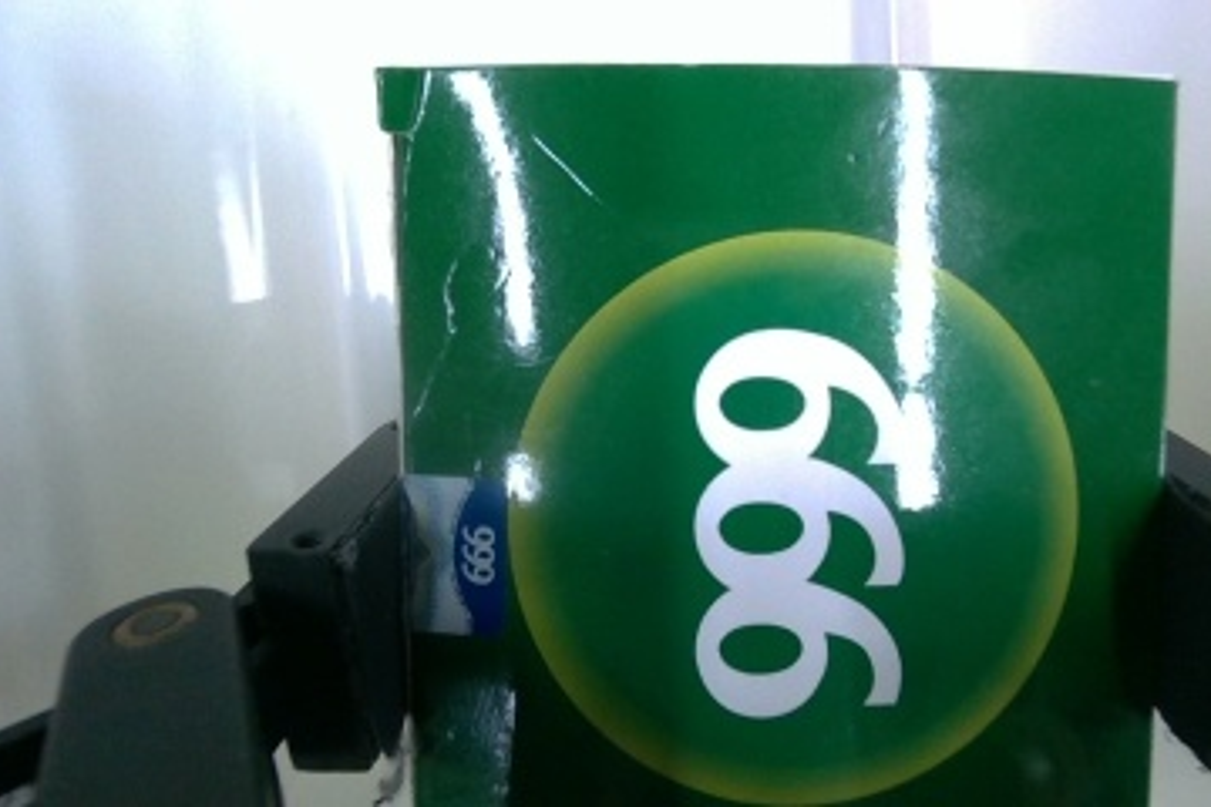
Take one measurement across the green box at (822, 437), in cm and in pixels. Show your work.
Actual size ≈ 7.7 cm
Endpoints: (405, 437), (1158, 437)
Size in pixels = 1158 - 405 = 753 px
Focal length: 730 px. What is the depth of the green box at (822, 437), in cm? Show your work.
Distance from the camera = focal length * actual size / size in pixels = 730 * 7.7 / 753 = 7.5 cm
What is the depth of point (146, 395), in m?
0.18
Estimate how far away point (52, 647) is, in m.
0.18
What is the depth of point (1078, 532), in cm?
7.5
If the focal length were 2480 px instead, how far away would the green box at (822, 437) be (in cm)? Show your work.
Distance from the camera = focal length * actual size / size in pixels = 2480 * 7.7 / 753 = 25.4 cm
